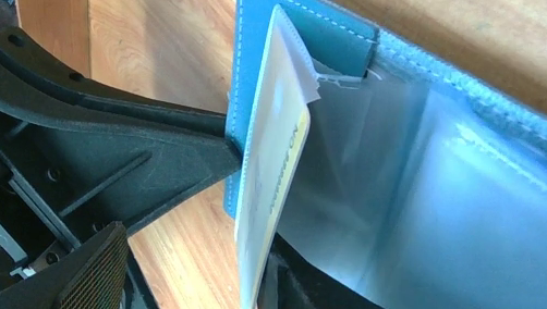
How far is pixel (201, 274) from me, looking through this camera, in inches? 10.6 inches from the camera.
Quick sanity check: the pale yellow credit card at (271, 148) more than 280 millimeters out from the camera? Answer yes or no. no
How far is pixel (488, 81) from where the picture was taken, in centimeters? Roughly 10.2 centimeters from the viewpoint.
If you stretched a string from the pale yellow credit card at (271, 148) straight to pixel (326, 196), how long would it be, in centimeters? Somewhere around 2.8 centimeters.
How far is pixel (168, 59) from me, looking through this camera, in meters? It's roughly 0.235 meters from the lens.
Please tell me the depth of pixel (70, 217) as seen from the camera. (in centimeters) Roughly 18.6 centimeters from the viewpoint.
